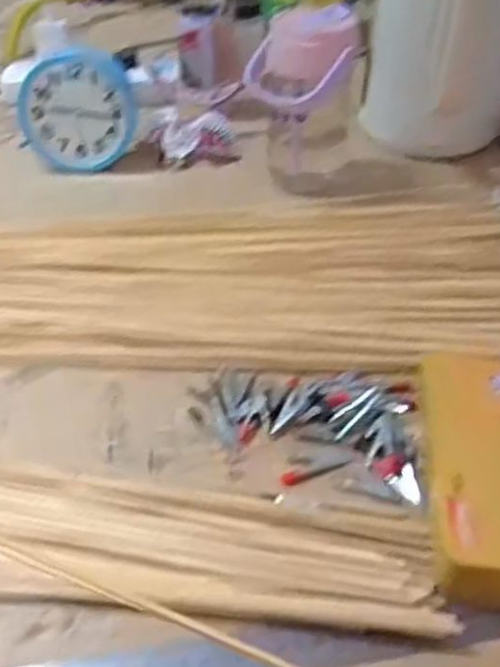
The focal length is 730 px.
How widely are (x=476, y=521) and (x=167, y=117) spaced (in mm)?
575

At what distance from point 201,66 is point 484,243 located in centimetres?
38.0

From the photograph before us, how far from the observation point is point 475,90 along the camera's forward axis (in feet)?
2.367

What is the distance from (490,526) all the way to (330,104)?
0.460 metres

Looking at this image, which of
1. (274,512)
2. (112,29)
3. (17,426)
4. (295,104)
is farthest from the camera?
(112,29)

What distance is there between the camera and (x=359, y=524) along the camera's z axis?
43.9cm

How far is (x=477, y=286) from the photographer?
62.5 centimetres

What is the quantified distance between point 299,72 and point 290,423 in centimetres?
34.5

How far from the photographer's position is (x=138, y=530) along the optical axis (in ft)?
1.404

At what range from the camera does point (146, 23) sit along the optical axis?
1153 millimetres

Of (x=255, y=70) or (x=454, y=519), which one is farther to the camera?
(x=255, y=70)

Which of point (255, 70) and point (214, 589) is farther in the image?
point (255, 70)

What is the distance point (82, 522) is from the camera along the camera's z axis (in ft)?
1.417

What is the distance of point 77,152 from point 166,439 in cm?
39.8

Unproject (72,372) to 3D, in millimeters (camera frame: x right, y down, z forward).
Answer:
(-131, 29, 539)

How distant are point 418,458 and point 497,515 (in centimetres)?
8.2

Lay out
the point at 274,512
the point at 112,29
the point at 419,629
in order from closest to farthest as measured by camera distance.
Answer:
the point at 419,629, the point at 274,512, the point at 112,29

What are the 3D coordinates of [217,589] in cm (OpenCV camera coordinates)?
(-1.8, 14.0, 40.0)

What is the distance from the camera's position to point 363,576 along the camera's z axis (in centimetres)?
39.7

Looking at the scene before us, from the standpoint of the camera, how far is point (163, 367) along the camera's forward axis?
0.539 m

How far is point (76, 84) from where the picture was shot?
737mm

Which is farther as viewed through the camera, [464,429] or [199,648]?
[464,429]

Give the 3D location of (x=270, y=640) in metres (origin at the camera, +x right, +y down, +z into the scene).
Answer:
(0.010, 0.161, 0.384)
